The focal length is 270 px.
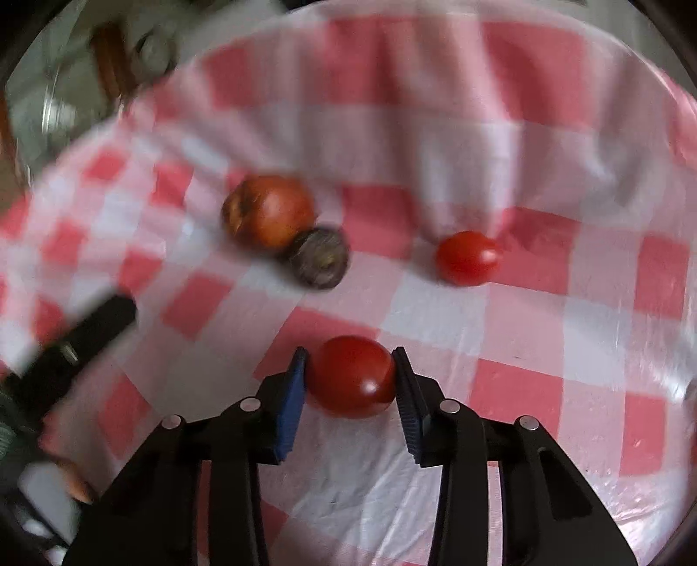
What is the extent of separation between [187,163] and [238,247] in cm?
10.8

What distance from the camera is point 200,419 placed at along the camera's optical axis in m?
0.13

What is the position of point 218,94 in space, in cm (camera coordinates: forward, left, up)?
(14.7, 10.0, 14.8)

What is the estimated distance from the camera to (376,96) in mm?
115

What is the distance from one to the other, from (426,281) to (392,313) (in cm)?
3.3

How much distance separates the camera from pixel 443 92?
94mm

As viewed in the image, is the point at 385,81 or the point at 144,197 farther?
the point at 144,197

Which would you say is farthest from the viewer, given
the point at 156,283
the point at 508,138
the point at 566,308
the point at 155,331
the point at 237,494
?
the point at 156,283

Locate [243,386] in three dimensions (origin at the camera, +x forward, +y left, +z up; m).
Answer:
(0.138, 0.061, -0.056)

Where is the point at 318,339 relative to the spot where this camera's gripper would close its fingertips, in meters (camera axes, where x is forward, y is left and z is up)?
(0.024, 0.019, 0.007)

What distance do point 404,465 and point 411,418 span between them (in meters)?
0.04

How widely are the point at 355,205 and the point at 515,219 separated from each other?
10.9 centimetres

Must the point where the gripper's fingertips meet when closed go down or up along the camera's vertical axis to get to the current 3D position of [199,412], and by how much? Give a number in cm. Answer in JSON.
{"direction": "down", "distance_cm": 3.7}

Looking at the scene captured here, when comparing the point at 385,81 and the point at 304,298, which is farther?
the point at 304,298

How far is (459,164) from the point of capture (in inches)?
4.81

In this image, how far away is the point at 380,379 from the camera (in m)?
0.10

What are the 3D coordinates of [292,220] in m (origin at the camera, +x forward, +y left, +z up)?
(0.166, 0.037, 0.044)

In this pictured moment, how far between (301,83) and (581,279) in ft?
0.70

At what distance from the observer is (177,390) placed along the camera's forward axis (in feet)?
0.46

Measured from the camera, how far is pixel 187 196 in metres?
0.23

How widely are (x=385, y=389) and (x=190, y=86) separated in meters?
0.26

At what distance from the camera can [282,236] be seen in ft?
0.54

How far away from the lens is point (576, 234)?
12.1 centimetres

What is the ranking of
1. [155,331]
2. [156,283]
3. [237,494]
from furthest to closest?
1. [156,283]
2. [155,331]
3. [237,494]

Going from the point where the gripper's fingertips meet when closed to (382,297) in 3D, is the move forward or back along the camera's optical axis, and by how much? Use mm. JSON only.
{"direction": "forward", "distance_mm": 37}

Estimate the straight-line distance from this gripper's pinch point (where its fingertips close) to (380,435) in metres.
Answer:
0.04
